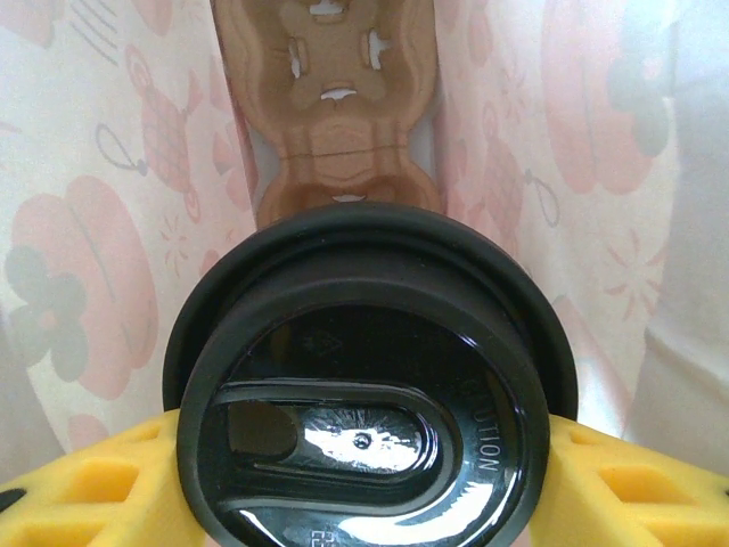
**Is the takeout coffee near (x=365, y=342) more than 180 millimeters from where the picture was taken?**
no

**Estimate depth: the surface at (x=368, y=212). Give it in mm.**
Measured from the camera, the surface at (x=368, y=212) is 80 millimeters away.

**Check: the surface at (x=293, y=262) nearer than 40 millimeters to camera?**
no

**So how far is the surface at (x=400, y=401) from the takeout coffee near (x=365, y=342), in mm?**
The 3D distance between the surface at (x=400, y=401) and the takeout coffee near (x=365, y=342) comes to 12 millimeters.

